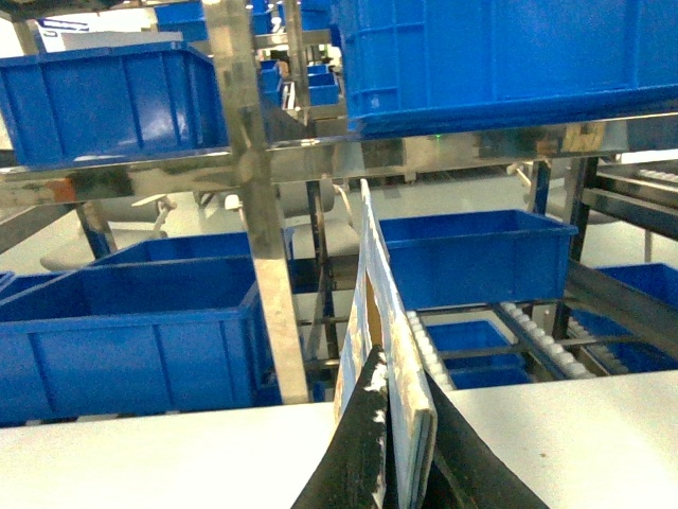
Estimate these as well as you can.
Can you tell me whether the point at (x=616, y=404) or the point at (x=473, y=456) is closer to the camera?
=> The point at (x=473, y=456).
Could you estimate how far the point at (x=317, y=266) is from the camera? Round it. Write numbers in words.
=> One hundred twenty-one centimetres.
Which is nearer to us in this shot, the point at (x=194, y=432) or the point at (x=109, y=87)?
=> The point at (x=194, y=432).
